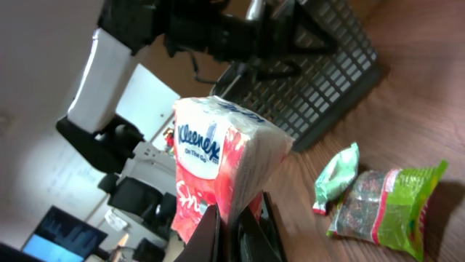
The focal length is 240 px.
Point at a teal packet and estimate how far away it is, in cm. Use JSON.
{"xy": [338, 175], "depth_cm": 43.9}
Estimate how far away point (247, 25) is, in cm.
29.4
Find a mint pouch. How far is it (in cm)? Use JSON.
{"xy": [380, 215], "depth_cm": 34.6}
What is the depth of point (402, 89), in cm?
51.0
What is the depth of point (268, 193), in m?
0.659
